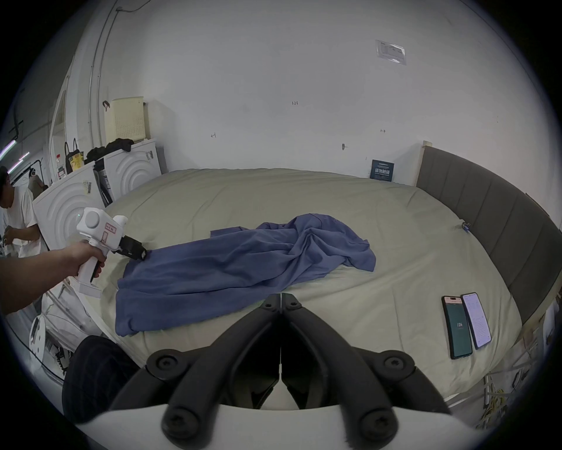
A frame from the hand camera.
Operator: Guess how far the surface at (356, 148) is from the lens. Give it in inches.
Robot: The camera is 39 in from the surface at (356, 148).
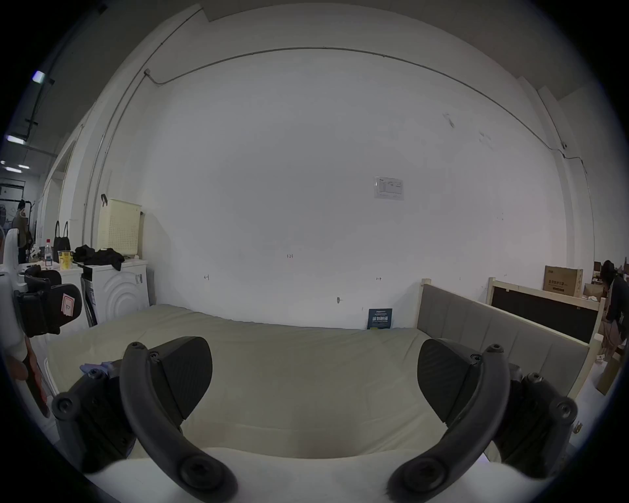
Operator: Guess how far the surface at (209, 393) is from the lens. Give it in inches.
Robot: The camera is 18 in from the surface at (209, 393).
